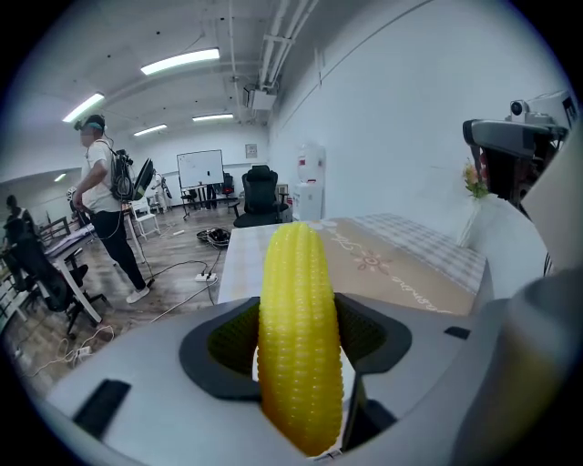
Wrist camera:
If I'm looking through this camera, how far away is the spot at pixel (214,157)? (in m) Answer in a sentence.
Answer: The spot at pixel (214,157) sits about 3.19 m away.
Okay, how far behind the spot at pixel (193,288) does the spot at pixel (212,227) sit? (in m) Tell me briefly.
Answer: About 1.58 m.
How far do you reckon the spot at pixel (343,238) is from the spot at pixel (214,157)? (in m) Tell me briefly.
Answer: roughly 4.11 m
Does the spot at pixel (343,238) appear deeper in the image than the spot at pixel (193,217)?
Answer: nope
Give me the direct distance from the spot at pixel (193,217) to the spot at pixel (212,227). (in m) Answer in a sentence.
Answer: I'd say 1.34 m.
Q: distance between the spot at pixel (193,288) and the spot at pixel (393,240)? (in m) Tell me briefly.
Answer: Roughly 1.75 m.
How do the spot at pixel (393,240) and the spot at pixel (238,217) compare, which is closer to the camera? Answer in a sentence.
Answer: The spot at pixel (393,240) is nearer the lens.
